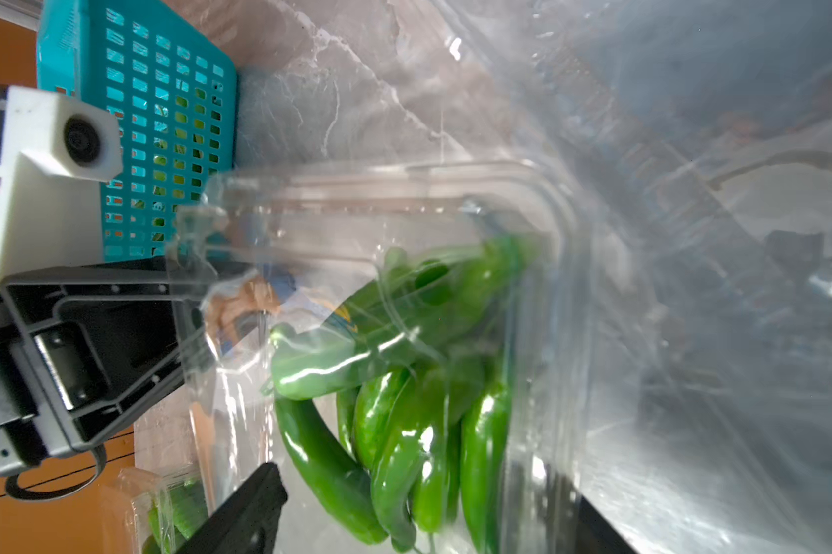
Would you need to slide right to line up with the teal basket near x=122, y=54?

nope

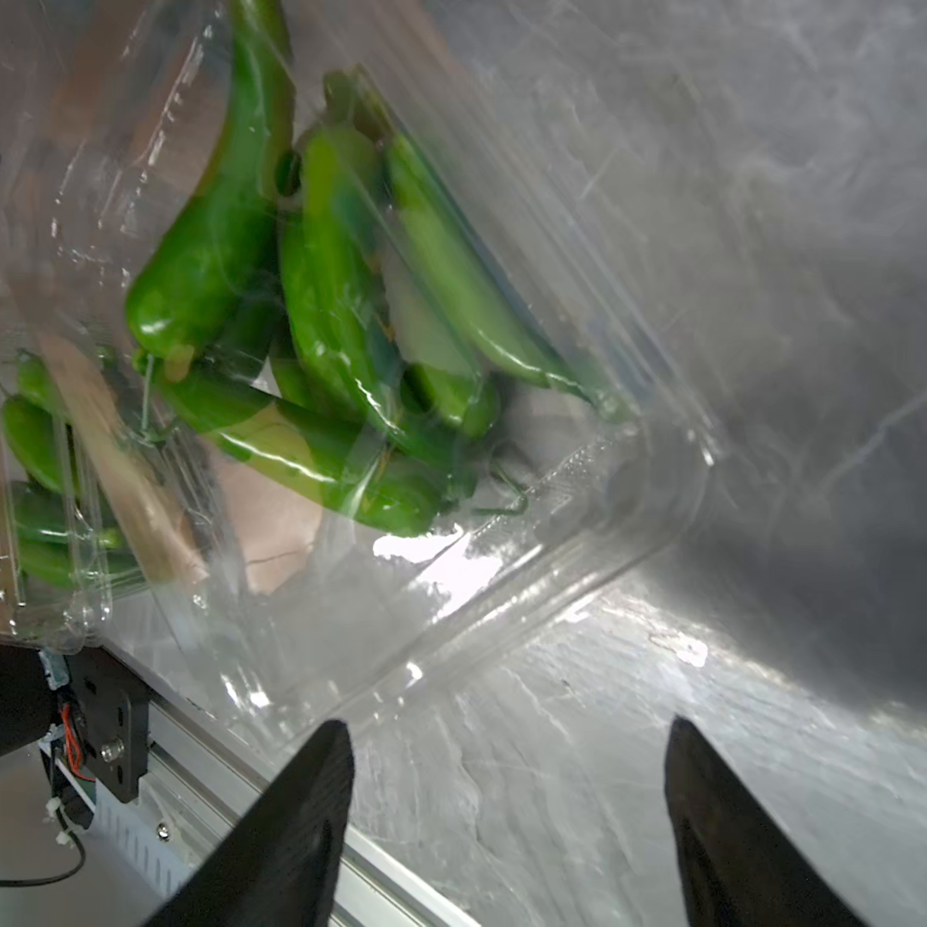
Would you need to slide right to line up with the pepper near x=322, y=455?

nope

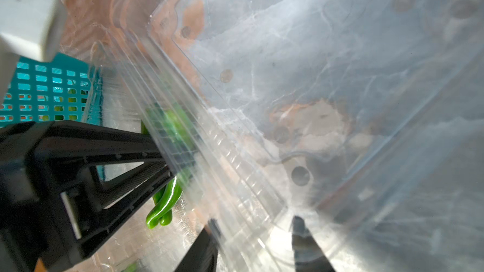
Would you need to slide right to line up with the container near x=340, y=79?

yep

